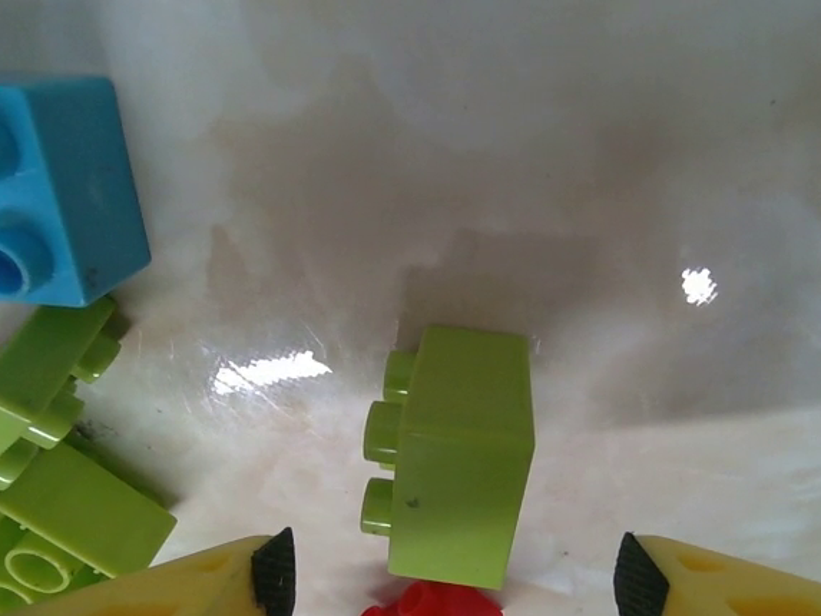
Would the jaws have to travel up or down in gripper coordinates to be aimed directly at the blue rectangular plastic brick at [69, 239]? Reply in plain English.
For pointing at the blue rectangular plastic brick at [69, 239], the required vertical shift in the gripper frame is up.

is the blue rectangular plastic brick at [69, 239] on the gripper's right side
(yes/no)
no

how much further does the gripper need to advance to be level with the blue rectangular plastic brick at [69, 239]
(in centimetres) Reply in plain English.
The forward offset of the blue rectangular plastic brick at [69, 239] from the gripper's fingertips along the gripper's axis is 1.3cm.

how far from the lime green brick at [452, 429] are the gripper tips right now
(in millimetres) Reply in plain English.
The straight-line distance between the gripper tips and the lime green brick at [452, 429] is 26mm.

